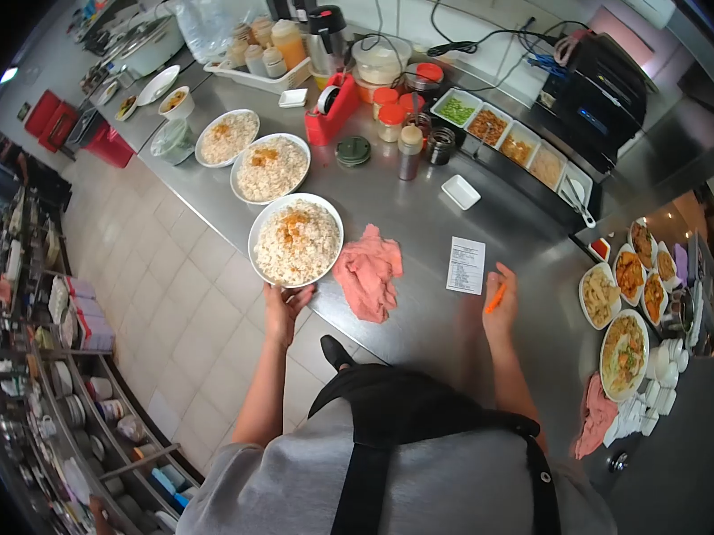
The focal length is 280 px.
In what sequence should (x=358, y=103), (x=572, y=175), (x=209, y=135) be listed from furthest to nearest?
1. (x=358, y=103)
2. (x=209, y=135)
3. (x=572, y=175)

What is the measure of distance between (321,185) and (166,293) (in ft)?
4.656

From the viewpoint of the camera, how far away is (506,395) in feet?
1.198

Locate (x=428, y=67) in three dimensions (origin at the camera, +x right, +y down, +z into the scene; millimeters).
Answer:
(167, -500, 533)

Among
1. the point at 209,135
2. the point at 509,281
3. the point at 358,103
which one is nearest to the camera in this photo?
the point at 509,281

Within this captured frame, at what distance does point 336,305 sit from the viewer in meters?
0.570

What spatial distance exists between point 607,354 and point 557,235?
341 mm

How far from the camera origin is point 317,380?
1.259m

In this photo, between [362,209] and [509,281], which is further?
[362,209]

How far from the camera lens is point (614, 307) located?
1.532 ft

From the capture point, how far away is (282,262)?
534 millimetres

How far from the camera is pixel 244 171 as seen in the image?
0.588m

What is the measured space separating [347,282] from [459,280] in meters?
0.235

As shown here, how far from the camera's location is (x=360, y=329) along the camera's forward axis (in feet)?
1.802

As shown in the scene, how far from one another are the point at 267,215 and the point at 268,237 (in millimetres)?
68

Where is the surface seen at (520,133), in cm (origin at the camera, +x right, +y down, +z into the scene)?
(43.2, -36.8, 58.1)

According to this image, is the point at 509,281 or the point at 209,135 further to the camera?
the point at 209,135

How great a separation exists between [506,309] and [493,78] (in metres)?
0.574

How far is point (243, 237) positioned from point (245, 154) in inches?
8.57

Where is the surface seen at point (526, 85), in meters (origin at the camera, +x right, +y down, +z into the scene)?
(0.405, -0.456, 0.466)

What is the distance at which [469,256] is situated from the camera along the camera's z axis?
1.847 feet

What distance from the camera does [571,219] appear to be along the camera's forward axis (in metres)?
0.559

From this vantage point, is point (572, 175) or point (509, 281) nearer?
point (509, 281)
